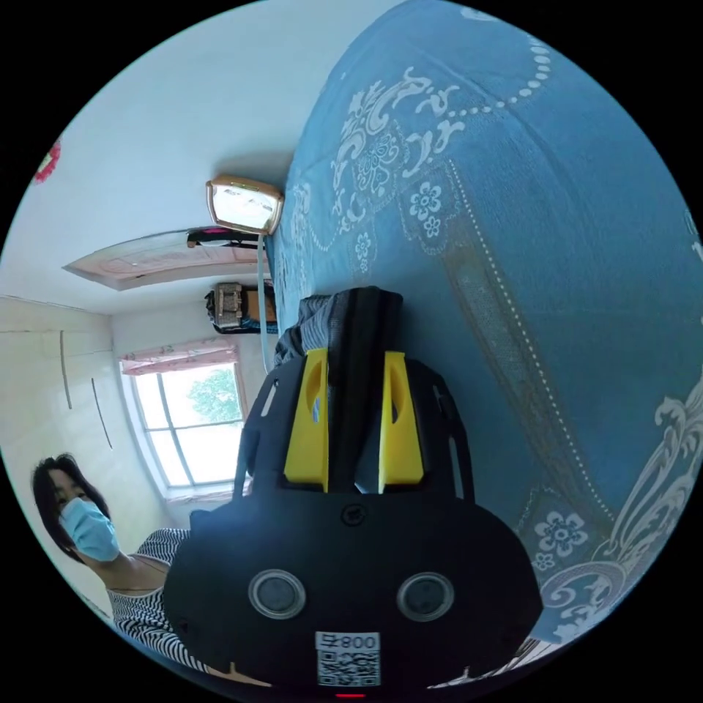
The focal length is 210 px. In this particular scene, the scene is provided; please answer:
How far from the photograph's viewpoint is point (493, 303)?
12.2 cm

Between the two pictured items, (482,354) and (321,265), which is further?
(321,265)

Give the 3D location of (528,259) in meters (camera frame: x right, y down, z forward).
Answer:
(0.107, -0.060, 0.092)

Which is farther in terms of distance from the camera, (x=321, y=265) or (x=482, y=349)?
(x=321, y=265)

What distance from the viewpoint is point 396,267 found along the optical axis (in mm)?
211

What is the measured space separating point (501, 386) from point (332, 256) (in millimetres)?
353

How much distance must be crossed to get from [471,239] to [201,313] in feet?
12.215

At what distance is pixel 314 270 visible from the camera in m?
0.470

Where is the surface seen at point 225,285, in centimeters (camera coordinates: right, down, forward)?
(-164.1, -89.8, 221.3)

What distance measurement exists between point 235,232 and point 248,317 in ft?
5.022

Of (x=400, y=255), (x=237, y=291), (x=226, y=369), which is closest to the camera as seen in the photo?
(x=400, y=255)

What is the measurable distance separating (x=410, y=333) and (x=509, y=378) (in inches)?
4.26

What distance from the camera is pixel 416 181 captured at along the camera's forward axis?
6.21 inches

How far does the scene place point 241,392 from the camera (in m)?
3.264

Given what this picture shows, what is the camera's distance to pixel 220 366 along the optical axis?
312.7 cm

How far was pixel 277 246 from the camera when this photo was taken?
0.955 meters

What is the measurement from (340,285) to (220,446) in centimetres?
431.6

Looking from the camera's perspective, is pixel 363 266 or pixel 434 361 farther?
pixel 363 266

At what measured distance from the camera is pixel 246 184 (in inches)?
25.72

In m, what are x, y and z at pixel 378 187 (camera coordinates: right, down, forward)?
(0.030, -0.218, 0.211)

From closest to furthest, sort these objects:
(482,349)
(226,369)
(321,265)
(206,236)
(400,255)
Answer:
(482,349), (400,255), (321,265), (206,236), (226,369)

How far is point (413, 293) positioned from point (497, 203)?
0.113m

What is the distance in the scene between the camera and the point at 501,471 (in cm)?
11.9
